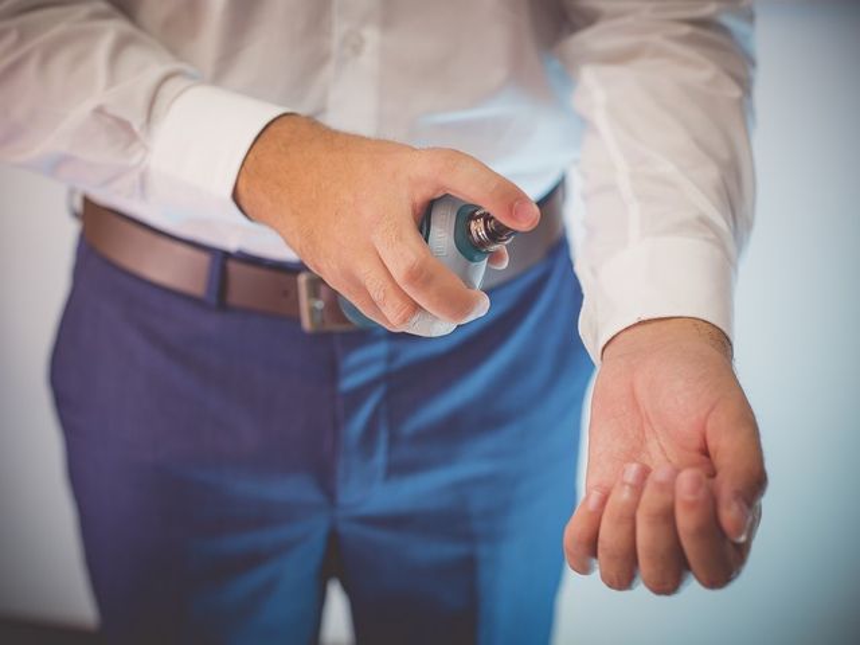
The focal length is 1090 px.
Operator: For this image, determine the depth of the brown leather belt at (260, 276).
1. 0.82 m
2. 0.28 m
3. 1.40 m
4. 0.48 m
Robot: 1.
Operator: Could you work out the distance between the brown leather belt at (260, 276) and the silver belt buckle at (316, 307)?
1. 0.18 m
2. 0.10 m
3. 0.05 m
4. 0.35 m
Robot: 3.
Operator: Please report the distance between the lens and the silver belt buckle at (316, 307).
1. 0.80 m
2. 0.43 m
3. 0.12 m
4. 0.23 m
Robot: 1.
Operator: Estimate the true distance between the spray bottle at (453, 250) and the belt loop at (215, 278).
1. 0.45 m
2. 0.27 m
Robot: 2.
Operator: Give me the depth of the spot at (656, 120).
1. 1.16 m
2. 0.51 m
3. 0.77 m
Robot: 3.
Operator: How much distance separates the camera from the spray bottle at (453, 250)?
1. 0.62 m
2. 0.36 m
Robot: 1.
